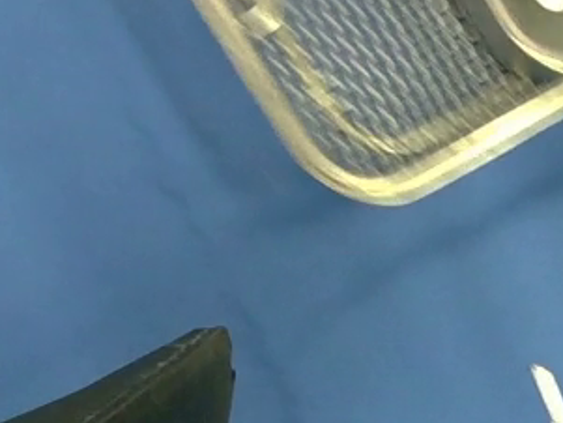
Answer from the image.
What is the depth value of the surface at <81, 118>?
The camera is 12.1 inches from the surface at <81, 118>.
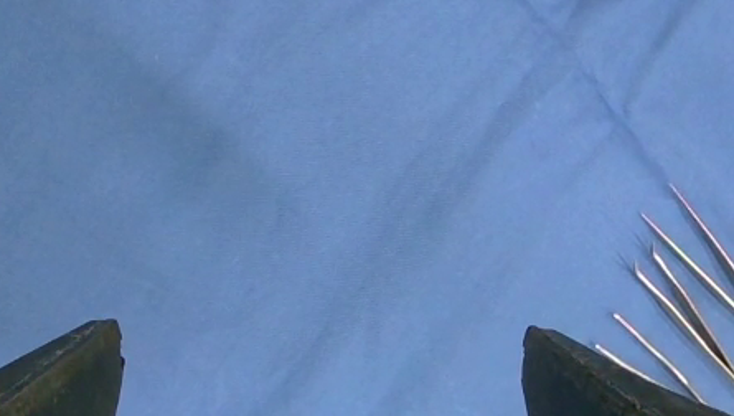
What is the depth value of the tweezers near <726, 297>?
The camera is 13.2 inches from the tweezers near <726, 297>.
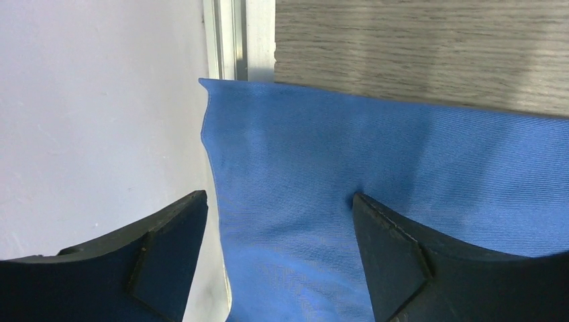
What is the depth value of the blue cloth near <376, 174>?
The camera is 5.5 inches from the blue cloth near <376, 174>.
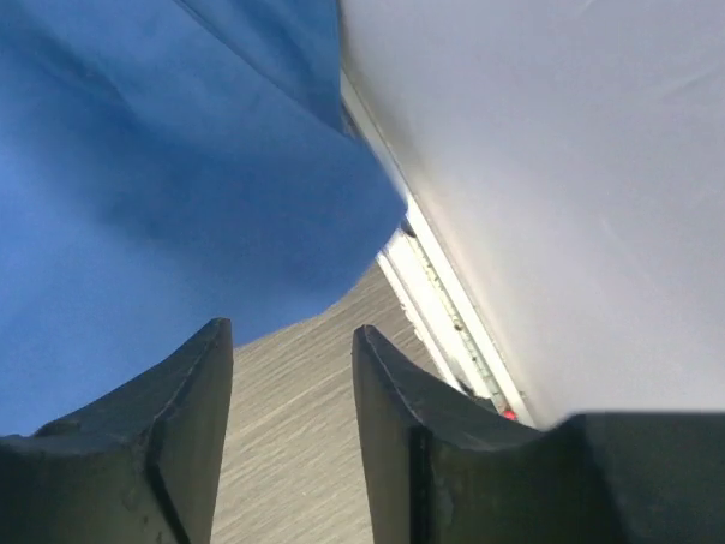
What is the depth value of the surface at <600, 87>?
The camera is 5.1 inches from the surface at <600, 87>.
